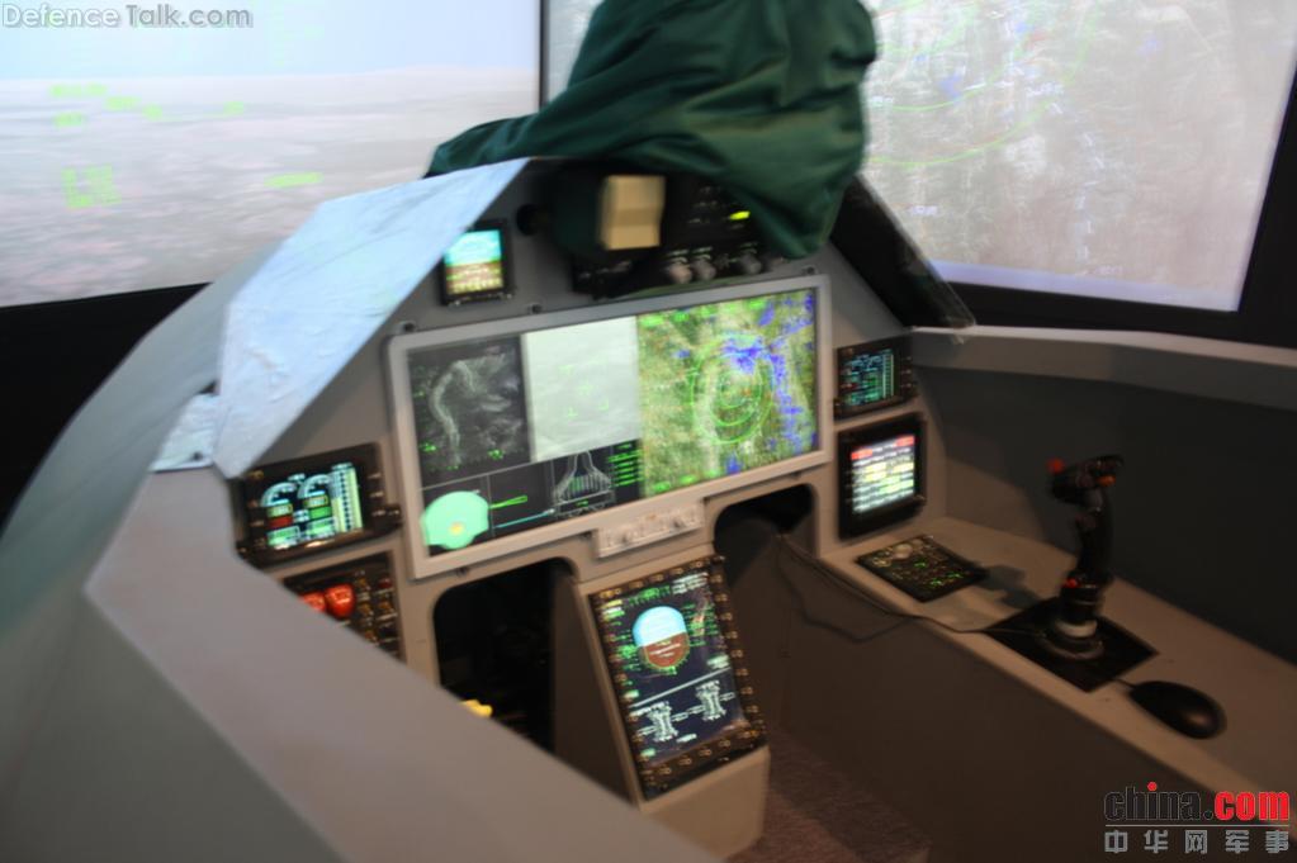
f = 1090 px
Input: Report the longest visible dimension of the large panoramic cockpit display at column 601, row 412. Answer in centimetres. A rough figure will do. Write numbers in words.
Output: Fifty centimetres
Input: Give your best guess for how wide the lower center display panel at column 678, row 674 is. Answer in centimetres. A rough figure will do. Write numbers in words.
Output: Sixteen centimetres
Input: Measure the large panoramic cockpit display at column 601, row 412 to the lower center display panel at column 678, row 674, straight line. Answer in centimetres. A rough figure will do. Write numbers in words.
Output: Thirty-four centimetres
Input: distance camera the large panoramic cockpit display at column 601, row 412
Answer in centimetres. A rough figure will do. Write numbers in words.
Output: One hundred twenty-seven centimetres
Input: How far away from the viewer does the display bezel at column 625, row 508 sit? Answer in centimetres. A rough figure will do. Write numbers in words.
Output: One hundred thirty-one centimetres
